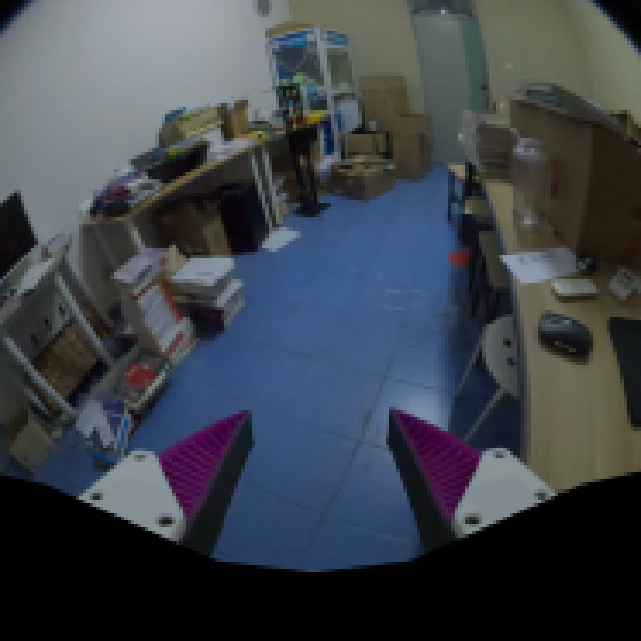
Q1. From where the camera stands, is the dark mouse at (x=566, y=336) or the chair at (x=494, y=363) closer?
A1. The dark mouse.

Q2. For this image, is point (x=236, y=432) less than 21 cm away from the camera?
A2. Yes.

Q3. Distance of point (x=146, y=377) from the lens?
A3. About 120 cm.

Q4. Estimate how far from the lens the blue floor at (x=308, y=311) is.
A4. About 157 cm.

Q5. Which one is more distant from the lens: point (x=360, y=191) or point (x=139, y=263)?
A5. Point (x=360, y=191).

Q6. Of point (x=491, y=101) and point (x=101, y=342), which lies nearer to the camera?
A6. Point (x=101, y=342).

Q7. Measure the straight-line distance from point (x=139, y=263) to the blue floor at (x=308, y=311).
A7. About 88 cm.

